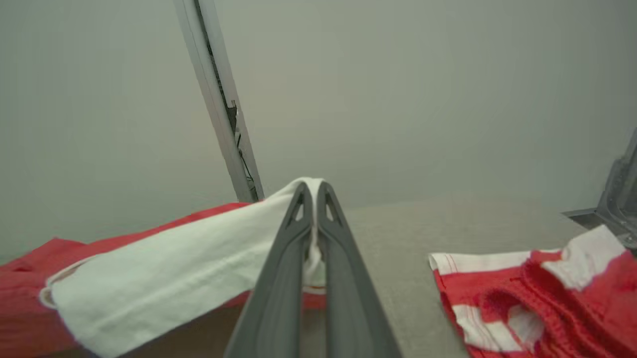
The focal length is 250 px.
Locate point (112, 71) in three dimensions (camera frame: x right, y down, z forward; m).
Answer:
(-0.444, -0.227, 0.514)

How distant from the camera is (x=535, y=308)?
0.14 m

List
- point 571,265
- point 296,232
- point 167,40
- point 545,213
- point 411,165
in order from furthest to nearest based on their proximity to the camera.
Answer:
point 411,165 → point 167,40 → point 545,213 → point 571,265 → point 296,232

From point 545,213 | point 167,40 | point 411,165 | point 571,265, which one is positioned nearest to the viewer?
point 571,265

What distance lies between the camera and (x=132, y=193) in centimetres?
61.7

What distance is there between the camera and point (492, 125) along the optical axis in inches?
23.84

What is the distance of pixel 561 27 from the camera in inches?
20.77

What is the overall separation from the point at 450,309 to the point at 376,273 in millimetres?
68

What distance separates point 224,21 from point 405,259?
553mm

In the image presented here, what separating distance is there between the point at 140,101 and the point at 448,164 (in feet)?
2.49

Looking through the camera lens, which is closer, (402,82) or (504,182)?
(402,82)

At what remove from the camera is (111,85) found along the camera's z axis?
52.4 cm

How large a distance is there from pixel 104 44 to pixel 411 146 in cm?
72.3

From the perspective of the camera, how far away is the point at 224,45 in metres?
0.51

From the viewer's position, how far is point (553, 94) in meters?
0.59

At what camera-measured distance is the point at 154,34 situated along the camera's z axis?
496 mm

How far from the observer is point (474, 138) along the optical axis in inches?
24.15

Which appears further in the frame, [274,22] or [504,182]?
[504,182]

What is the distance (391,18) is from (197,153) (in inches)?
21.12

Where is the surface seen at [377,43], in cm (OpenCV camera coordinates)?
(13.3, -28.8, 52.4)

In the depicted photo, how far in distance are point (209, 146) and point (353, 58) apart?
1.295 ft

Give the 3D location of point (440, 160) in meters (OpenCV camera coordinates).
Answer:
(0.319, -0.040, 0.624)

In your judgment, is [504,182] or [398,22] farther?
[504,182]
